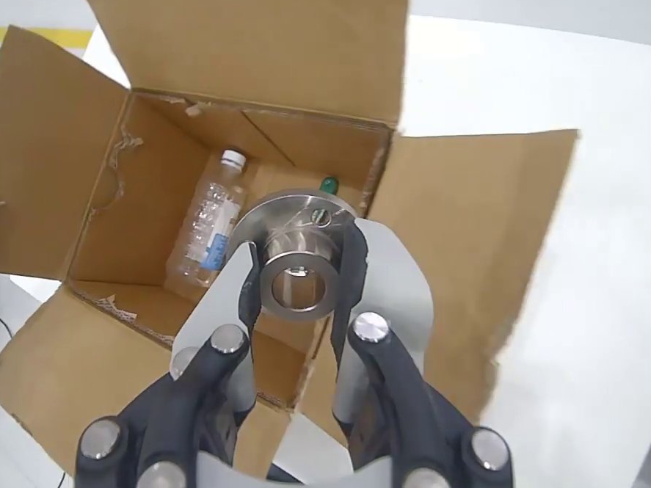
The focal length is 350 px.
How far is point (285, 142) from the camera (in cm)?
37.3
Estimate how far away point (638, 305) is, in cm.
31.8
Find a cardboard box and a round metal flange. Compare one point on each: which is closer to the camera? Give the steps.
Cardboard box: pixel (268, 48), depth ≈ 26.2 cm
Round metal flange: pixel (297, 228), depth ≈ 12.7 cm
Comparison: 12.7 < 26.2
Closer: round metal flange
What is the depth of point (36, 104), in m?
0.32
